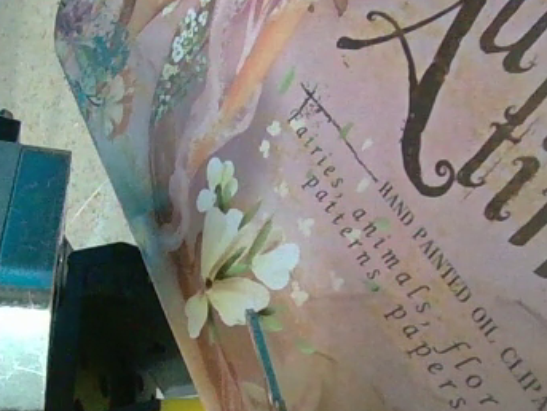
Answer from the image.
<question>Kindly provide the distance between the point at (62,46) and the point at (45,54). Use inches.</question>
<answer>10.7in</answer>
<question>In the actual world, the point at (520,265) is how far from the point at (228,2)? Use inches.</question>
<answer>3.4in</answer>
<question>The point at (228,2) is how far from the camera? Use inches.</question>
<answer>5.4in</answer>
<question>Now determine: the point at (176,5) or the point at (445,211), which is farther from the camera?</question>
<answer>the point at (176,5)</answer>
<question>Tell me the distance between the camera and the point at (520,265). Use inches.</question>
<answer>3.1in</answer>
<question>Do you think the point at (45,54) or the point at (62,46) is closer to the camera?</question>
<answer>the point at (62,46)</answer>
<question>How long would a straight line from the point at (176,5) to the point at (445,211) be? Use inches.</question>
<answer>3.6in</answer>
